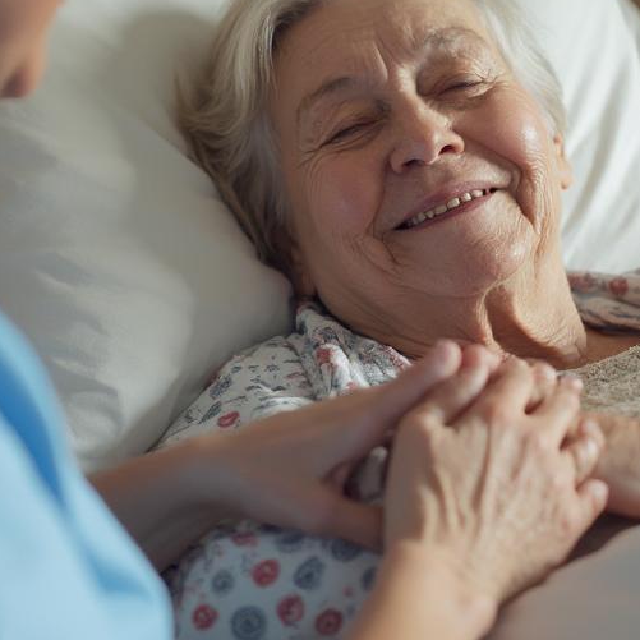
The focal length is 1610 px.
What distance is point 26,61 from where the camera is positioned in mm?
918

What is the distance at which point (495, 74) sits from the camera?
1.61m

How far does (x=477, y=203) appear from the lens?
1523 mm

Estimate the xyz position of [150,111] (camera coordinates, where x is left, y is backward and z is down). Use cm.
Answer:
(18, -167, -22)

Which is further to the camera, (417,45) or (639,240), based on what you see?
(639,240)

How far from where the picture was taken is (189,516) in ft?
4.15

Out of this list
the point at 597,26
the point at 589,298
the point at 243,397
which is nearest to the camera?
the point at 243,397

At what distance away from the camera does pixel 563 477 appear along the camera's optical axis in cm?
117

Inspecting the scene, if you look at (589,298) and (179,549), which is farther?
(589,298)

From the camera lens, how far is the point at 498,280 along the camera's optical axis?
1.52 m

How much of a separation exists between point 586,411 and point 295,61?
499 mm

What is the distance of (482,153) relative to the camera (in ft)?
5.10

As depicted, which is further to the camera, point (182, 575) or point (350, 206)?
point (350, 206)

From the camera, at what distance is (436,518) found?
3.58 ft

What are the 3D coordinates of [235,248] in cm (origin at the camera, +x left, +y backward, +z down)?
(9, -163, -7)

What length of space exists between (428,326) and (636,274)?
0.98 ft

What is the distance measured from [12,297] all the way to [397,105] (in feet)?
1.35

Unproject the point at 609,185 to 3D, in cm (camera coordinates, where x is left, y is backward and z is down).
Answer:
(-37, -202, -17)

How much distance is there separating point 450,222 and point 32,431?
763 millimetres

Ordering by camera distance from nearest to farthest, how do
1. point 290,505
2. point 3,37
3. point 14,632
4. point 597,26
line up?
1. point 14,632
2. point 3,37
3. point 290,505
4. point 597,26

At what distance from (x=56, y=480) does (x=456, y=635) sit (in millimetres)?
304

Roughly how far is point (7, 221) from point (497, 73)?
51 centimetres

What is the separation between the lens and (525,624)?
3.67ft
